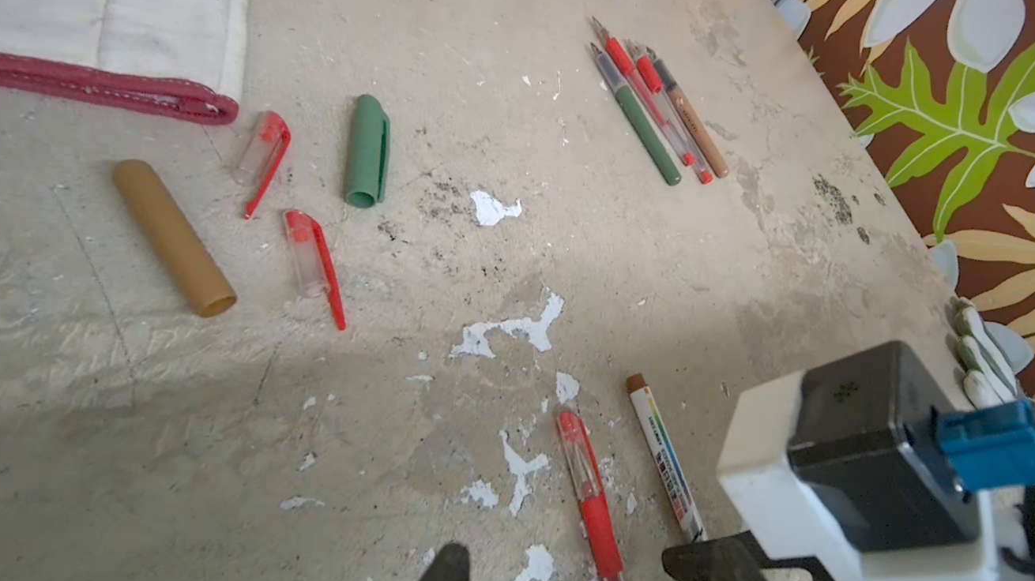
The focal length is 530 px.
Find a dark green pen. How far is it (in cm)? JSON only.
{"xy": [619, 84], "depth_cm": 39.6}
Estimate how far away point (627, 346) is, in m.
0.293
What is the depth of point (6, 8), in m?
0.192
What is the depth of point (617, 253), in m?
0.322
